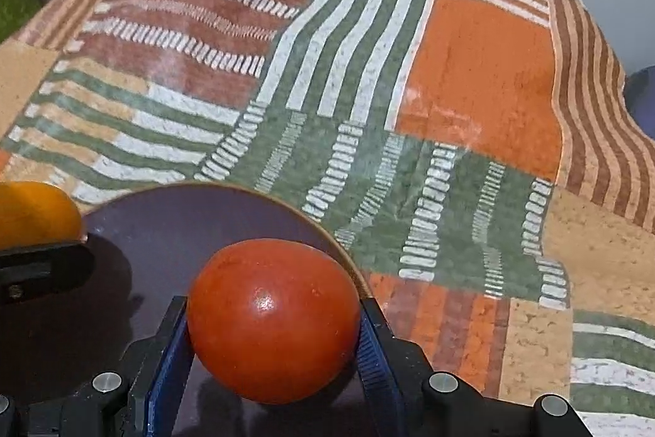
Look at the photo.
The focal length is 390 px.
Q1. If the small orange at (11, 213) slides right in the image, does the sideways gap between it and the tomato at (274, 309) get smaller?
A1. yes

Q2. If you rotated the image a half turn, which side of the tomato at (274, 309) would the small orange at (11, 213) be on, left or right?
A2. right

